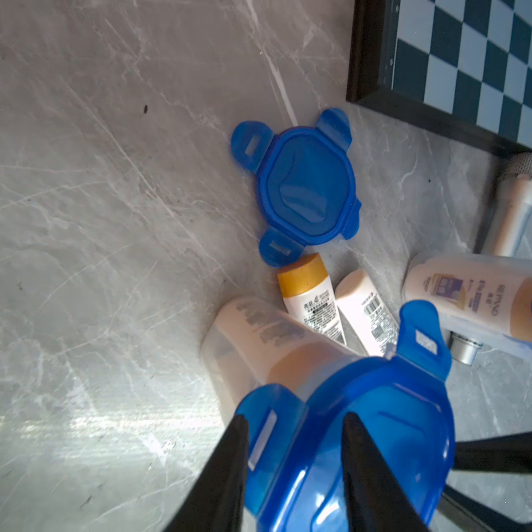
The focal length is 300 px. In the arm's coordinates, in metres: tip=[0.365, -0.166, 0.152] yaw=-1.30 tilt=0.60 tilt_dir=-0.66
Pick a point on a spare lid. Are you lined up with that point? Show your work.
Spare lid: at (305, 183)
Spot straight below the gripper: (297, 430)
Error right in the picture ≈ 0.078 m
Error up in the picture ≈ 0.090 m
Picture right, in the arm's axes = (cos(yaw), sin(yaw)) = (cos(-1.30), sin(-1.30)) = (0.267, -0.964)
Picture up, in the arm's axes = (-sin(yaw), cos(yaw)) = (0.964, 0.267)
Move = error right * picture right + error up * picture up = 0.078 * (0.267, -0.964) + 0.090 * (0.964, 0.267) = (0.108, -0.051) m
Goal = tip + move = (0.365, -0.166) + (0.108, -0.051) = (0.473, -0.217) m
Distance to move = sqrt(0.108^2 + (-0.051)^2) = 0.119 m
Lined up (within 0.02 m)? 0.119 >= 0.02, so no
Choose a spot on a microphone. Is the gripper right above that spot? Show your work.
Microphone: at (517, 207)
Spot straight below the gripper: (297, 430)
Error right in the picture ≈ 0.335 m
Error up in the picture ≈ 0.076 m
Picture right, in the arm's axes = (cos(yaw), sin(yaw)) = (cos(-1.30), sin(-1.30)) = (0.267, -0.964)
Picture up, in the arm's axes = (-sin(yaw), cos(yaw)) = (0.964, 0.267)
Move = error right * picture right + error up * picture up = 0.335 * (0.267, -0.964) + 0.076 * (0.964, 0.267) = (0.163, -0.303) m
Goal = tip + move = (0.365, -0.166) + (0.163, -0.303) = (0.528, -0.469) m
Distance to move = sqrt(0.163^2 + (-0.303)^2) = 0.344 m
Lined up (within 0.02 m)? 0.344 >= 0.02, so no
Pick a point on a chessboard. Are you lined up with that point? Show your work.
Chessboard: at (487, 68)
Spot straight below the gripper: (297, 430)
Error right in the picture ≈ 0.255 m
Error up in the picture ≈ 0.194 m
Picture right, in the arm's axes = (cos(yaw), sin(yaw)) = (cos(-1.30), sin(-1.30)) = (0.267, -0.964)
Picture up, in the arm's axes = (-sin(yaw), cos(yaw)) = (0.964, 0.267)
Move = error right * picture right + error up * picture up = 0.255 * (0.267, -0.964) + 0.194 * (0.964, 0.267) = (0.255, -0.194) m
Goal = tip + move = (0.365, -0.166) + (0.255, -0.194) = (0.620, -0.360) m
Distance to move = sqrt(0.255^2 + (-0.194)^2) = 0.320 m
Lined up (within 0.02 m)? 0.320 >= 0.02, so no
